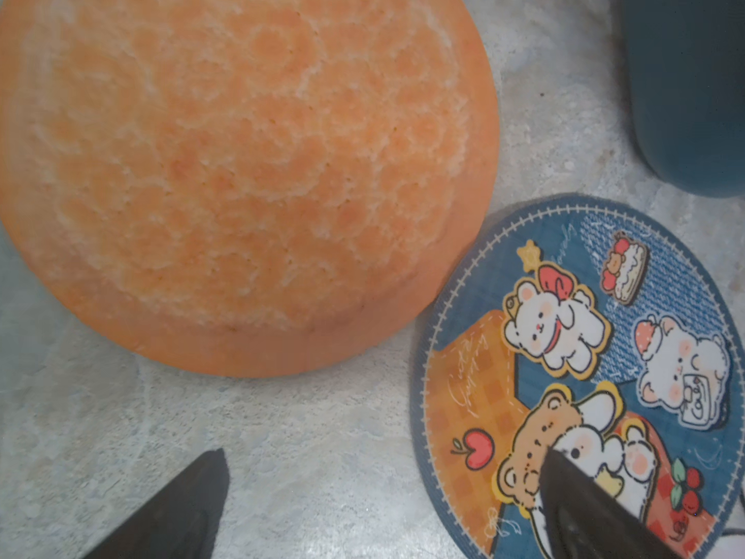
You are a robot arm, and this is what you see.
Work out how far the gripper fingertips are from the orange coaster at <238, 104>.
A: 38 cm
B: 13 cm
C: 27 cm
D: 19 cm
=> B
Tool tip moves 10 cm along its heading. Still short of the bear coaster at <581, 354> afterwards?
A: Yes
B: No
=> B
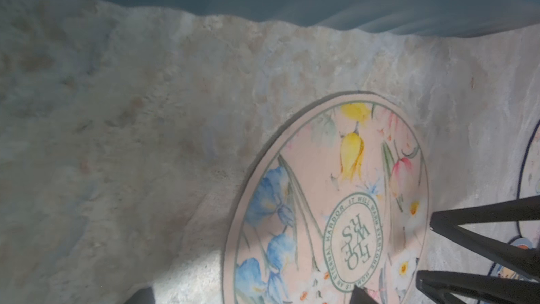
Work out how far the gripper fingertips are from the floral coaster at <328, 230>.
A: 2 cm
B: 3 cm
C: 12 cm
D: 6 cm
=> D
